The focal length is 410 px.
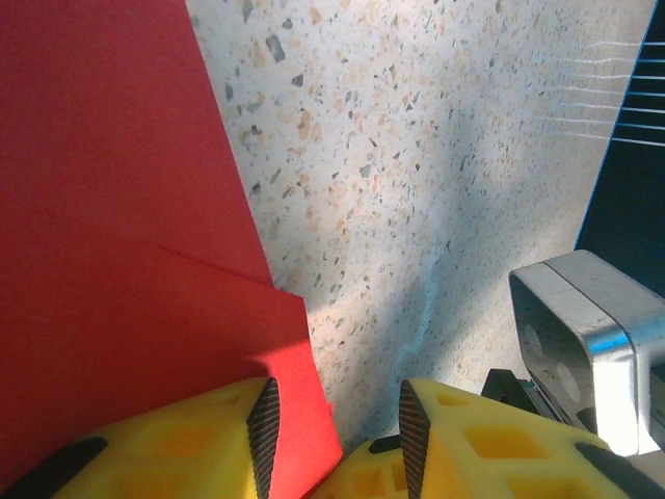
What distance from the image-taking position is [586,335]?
0.294ft

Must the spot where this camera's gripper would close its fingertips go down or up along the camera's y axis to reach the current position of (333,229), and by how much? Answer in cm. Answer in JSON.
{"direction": "up", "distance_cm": 3.9}

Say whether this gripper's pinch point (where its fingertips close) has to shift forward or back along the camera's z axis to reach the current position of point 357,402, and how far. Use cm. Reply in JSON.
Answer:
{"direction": "forward", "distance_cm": 4.9}

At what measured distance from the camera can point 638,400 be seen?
0.294 feet

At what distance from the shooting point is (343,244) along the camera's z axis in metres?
0.106

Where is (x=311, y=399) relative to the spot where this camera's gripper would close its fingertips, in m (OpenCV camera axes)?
(-0.007, 0.007, 0.019)

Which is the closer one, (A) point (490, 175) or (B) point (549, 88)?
(A) point (490, 175)

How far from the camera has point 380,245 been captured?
0.398 ft

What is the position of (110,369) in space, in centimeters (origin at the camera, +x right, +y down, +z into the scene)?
(-3.5, 1.9, 6.3)

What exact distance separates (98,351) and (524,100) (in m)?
0.192

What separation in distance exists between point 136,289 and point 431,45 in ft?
0.319

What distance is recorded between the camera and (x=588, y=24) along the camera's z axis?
0.749 ft

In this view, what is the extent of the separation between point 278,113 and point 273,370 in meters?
0.057

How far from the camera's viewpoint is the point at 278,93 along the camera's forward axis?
0.246ft

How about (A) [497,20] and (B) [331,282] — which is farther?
(A) [497,20]

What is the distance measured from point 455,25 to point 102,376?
0.123 metres

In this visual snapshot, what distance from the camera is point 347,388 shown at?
0.434ft

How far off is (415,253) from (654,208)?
0.521m

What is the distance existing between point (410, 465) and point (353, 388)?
55 mm

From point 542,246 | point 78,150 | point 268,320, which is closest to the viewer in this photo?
point 78,150

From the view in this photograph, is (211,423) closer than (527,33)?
Yes

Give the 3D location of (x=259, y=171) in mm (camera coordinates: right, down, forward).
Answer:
(-14, -15, 77)

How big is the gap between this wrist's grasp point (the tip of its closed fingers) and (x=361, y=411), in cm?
5.9

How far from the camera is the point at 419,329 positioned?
0.545 feet

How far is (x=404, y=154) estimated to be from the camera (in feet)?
0.381

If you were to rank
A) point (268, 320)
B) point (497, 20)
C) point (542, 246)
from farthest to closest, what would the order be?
point (542, 246), point (497, 20), point (268, 320)

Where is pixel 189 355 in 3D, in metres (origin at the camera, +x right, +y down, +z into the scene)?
(-0.026, 0.020, 0.074)
